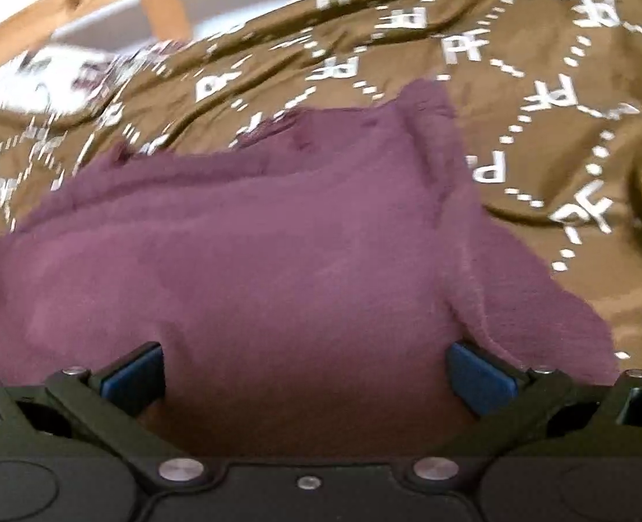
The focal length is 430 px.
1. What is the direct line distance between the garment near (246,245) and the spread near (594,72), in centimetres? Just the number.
23.1
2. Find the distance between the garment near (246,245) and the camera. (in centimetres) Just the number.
21.4
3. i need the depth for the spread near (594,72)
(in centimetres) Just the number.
20.9
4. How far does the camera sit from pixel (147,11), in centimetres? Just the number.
43.5
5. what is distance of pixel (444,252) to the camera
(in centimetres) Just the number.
18.9
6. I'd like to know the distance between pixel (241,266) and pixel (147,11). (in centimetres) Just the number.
42.0
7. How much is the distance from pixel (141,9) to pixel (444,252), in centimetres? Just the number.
48.3
